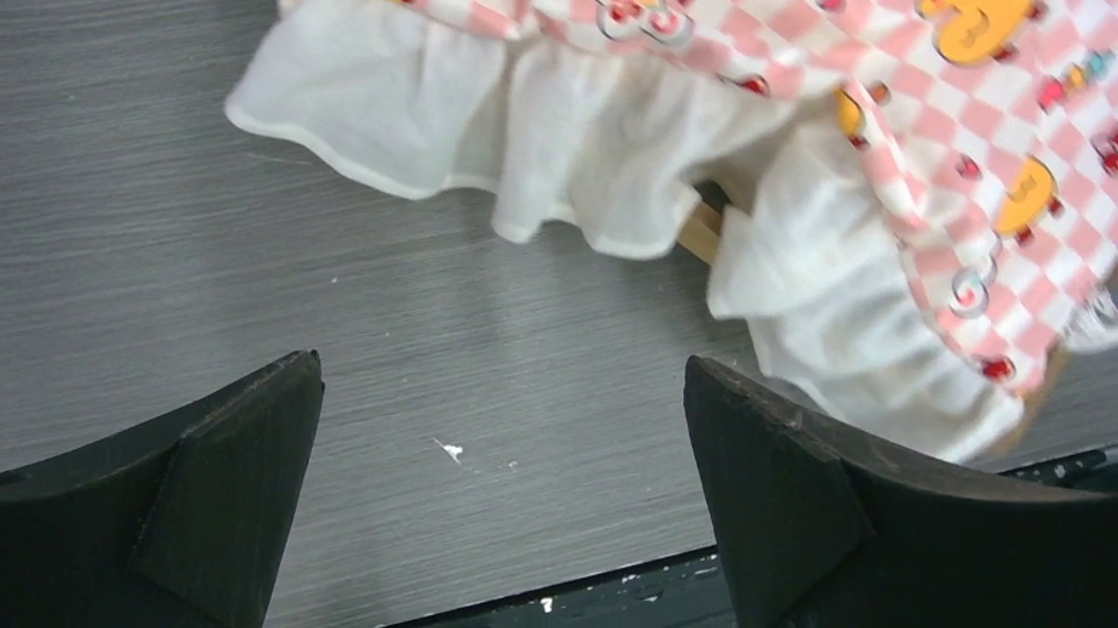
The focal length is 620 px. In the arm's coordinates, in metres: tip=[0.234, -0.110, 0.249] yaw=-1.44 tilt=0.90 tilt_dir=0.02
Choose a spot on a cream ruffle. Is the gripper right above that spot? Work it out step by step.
Cream ruffle: at (533, 128)
Spot straight below the gripper: (453, 326)
Gap right in the picture ~ 0.029 m
Gap up in the picture ~ 0.089 m
Picture right, in the arm's axes = (cos(yaw), sin(yaw)) = (cos(-1.44), sin(-1.44)) = (0.130, -0.991)
Picture up, in the arm's axes = (-sin(yaw), cos(yaw)) = (0.991, 0.130)
Move = gap right * picture right + gap up * picture up = 0.029 * (0.130, -0.991) + 0.089 * (0.991, 0.130) = (0.092, -0.017) m
Target = tip + move = (0.234, -0.110) + (0.092, -0.017) = (0.326, -0.127) m
Distance to move = sqrt(0.092**2 + (-0.017)**2) = 0.094 m
Lined up (within 0.02 m)? 0.094 >= 0.02, so no
